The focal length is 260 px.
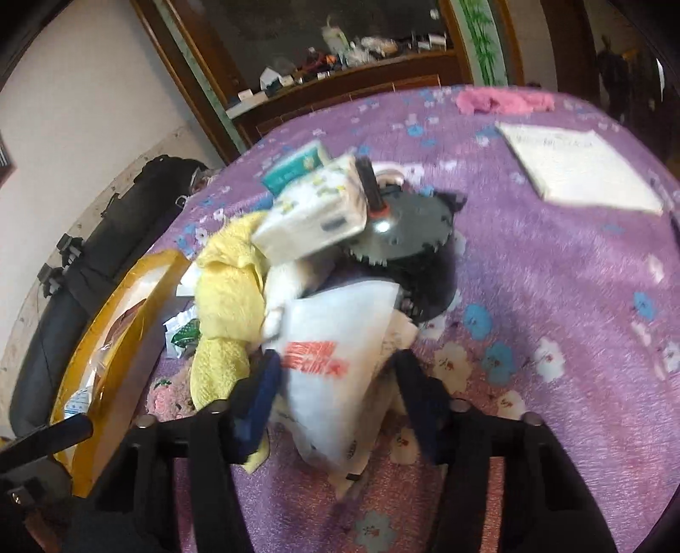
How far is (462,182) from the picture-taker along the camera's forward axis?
0.20 m

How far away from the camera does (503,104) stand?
28.2 cm

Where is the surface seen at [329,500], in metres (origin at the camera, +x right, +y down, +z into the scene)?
(-0.004, 0.104, 0.095)

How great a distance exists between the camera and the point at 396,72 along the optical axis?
801mm

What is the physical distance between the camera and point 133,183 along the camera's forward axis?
1.08m

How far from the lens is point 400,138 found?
31.9 cm

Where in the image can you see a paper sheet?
(582,166)

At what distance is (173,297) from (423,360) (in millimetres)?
239

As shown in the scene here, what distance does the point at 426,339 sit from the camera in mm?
137

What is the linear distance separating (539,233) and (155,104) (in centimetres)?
200.9

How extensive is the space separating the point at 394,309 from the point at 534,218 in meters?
0.14

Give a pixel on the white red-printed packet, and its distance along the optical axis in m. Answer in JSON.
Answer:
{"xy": [336, 340], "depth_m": 0.113}

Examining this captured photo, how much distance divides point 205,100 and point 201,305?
1765mm

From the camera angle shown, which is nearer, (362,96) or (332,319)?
(332,319)

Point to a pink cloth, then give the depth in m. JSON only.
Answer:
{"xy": [501, 101], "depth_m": 0.284}

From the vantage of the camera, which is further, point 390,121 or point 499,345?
point 390,121

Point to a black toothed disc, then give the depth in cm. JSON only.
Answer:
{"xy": [407, 229], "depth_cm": 12.0}

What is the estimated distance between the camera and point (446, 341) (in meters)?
0.13

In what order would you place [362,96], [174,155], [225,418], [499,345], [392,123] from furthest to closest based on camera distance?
1. [174,155]
2. [362,96]
3. [392,123]
4. [499,345]
5. [225,418]

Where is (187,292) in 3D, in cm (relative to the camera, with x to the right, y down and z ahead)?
(-15.3, 0.7, 23.3)

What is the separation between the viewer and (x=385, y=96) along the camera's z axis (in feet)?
1.61
